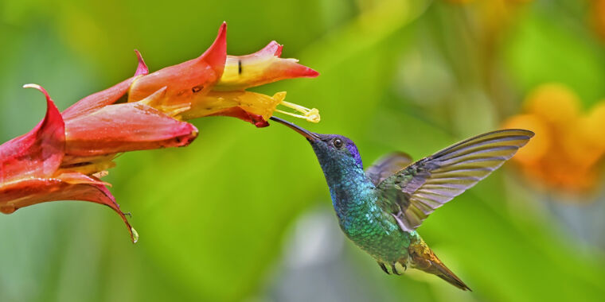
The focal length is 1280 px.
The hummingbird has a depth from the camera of 466 millimetres.
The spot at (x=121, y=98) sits 357 millimetres from the camera.
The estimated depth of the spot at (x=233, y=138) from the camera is 612 millimetres.
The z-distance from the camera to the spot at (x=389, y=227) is 463 millimetres.
